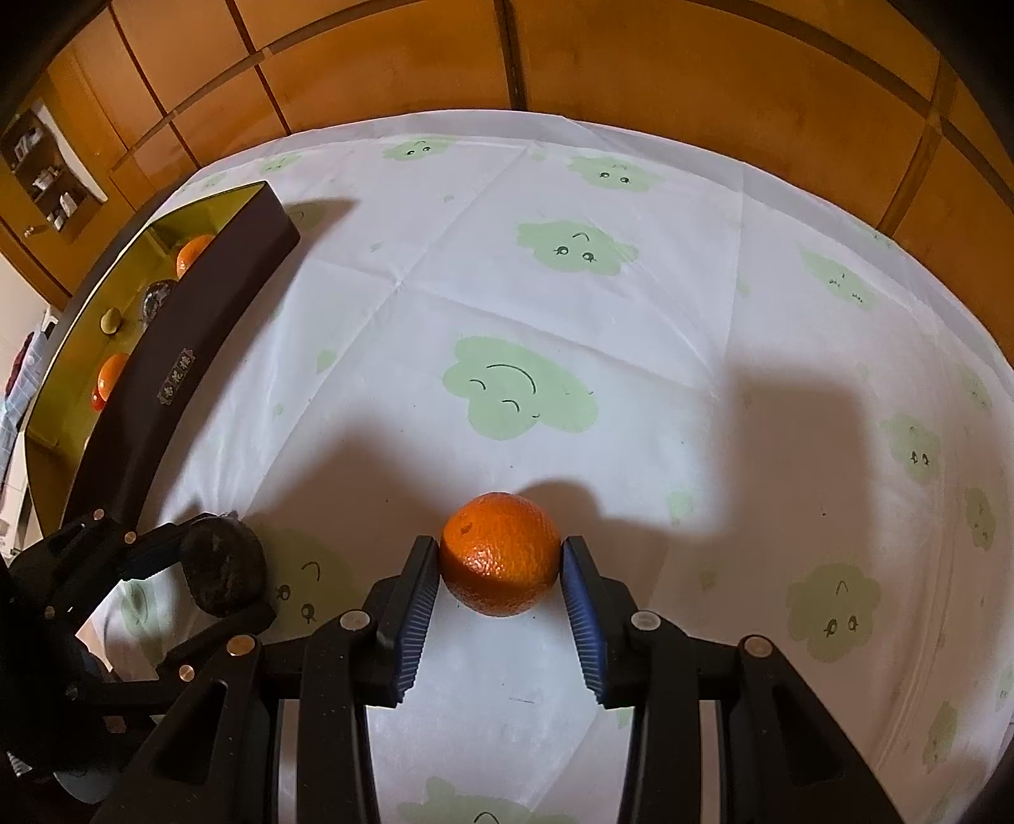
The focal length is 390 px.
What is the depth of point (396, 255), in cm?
20.5
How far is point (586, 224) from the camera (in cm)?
20.1
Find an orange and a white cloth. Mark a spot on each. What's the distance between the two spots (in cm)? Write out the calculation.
Orange: pixel (501, 542), depth ≈ 10.7 cm
White cloth: pixel (765, 419), depth ≈ 14.6 cm
Offset across the image ≈ 12.6 cm
Depth offset = 14.6 - 10.7 = 3.9 cm
Distance = √(offset across the image² + depth offset²) = √(12.6² + 3.9²) = 13.2 cm
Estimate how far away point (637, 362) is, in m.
0.163
